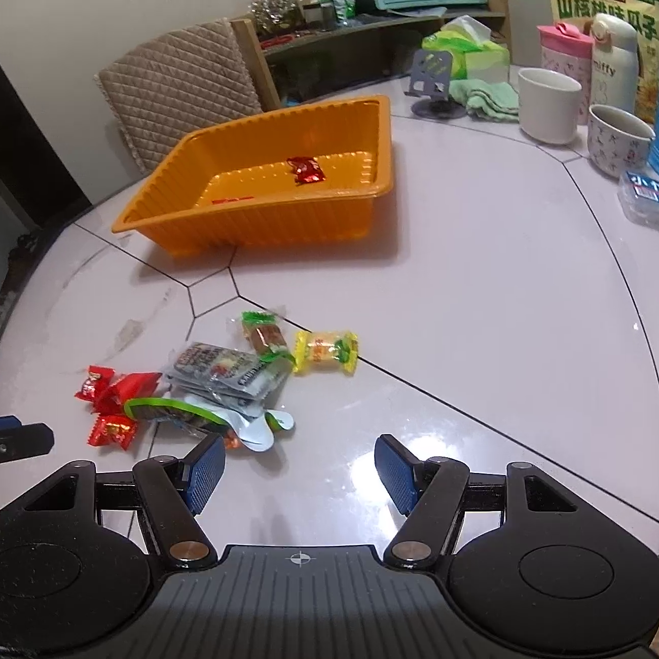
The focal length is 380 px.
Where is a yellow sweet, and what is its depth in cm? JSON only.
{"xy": [326, 350], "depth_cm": 25.8}
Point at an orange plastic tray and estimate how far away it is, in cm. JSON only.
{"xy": [249, 223], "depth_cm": 32.7}
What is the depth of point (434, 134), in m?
0.406
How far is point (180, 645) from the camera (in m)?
0.036
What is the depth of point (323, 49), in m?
1.079
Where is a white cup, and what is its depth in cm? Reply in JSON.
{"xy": [548, 103], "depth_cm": 29.5}
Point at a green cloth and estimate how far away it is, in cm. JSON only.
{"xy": [486, 99], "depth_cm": 38.0}
